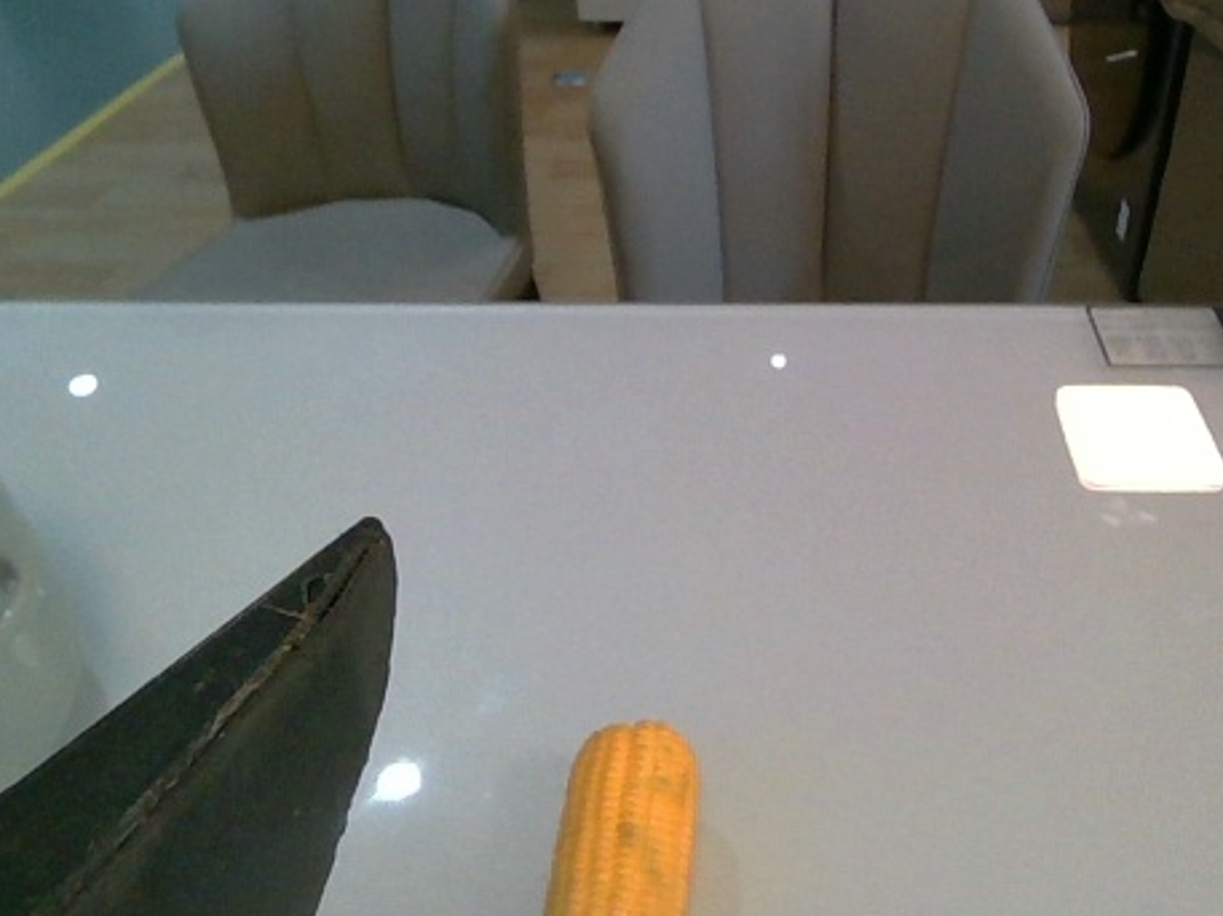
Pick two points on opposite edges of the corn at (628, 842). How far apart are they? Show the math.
Real span ≈ 4.9 cm
Endpoints: (560, 832), (695, 852)
Span in pixels = √((695 − 560)² + (852 − 832)²) = 136 px
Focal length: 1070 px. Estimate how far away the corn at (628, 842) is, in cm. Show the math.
Distance from the camera = focal length × real span ÷ span in pixels = 1070 × 4.9 ÷ 136 = 38.6 cm
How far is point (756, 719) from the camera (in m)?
0.48
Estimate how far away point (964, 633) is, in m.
0.53
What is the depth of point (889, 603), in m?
0.55
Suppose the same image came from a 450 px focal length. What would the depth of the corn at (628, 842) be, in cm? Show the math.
Distance from the camera = focal length × real span ÷ span in pixels = 450 × 4.9 ÷ 136 = 16.2 cm
